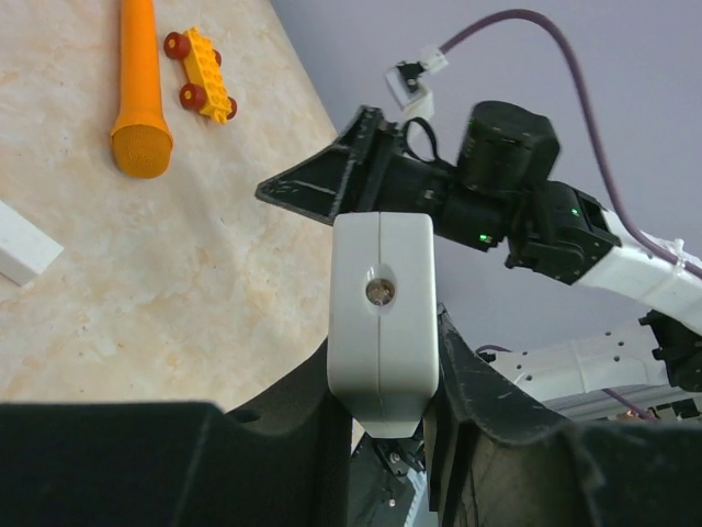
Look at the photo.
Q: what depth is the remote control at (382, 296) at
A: Approx. 0.093 m.
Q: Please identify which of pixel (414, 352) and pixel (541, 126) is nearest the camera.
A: Pixel (414, 352).
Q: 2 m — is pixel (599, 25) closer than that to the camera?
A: Yep.
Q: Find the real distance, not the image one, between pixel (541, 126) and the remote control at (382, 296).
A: Approx. 0.303 m.
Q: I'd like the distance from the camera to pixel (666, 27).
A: Approx. 0.644 m.
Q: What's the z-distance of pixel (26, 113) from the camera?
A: Approx. 0.390 m.
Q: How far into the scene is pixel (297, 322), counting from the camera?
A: Approx. 0.563 m.
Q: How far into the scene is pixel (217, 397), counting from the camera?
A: Approx. 0.433 m.
